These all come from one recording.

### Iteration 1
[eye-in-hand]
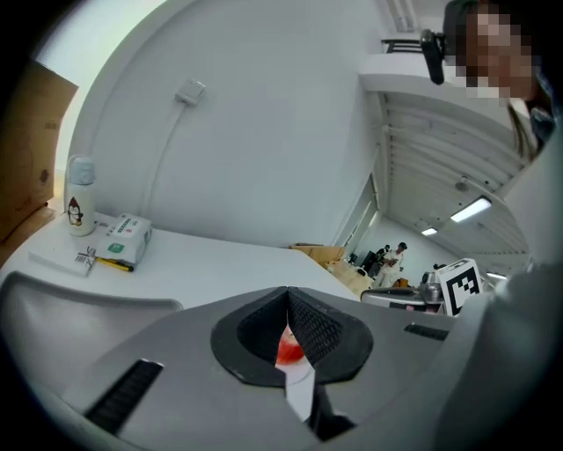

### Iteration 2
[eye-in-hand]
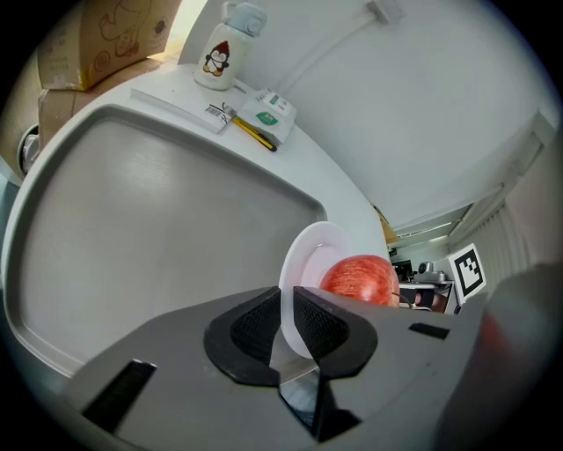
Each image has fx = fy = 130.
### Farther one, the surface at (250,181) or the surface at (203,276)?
The surface at (250,181) is more distant.

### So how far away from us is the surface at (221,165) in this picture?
Approximately 0.15 metres.

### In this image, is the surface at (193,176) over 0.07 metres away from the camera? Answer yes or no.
yes

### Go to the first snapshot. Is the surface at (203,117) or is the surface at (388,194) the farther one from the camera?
The surface at (388,194).

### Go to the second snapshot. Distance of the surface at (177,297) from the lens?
The camera is 0.09 metres from the surface at (177,297).

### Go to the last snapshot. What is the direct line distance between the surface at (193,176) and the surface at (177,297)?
They're about 0.12 metres apart.

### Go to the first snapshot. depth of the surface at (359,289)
Roughly 1.49 metres from the viewpoint.

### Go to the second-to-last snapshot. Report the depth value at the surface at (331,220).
1.51 metres.

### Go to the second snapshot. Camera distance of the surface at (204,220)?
The surface at (204,220) sits about 0.12 metres away.

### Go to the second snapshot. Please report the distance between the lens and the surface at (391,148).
I'd estimate 0.50 metres.

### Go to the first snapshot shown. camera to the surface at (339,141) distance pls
Approximately 0.96 metres.

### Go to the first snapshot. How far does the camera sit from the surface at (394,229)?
It's 4.09 metres away.

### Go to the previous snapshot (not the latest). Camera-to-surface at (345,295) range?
Around 0.56 metres.

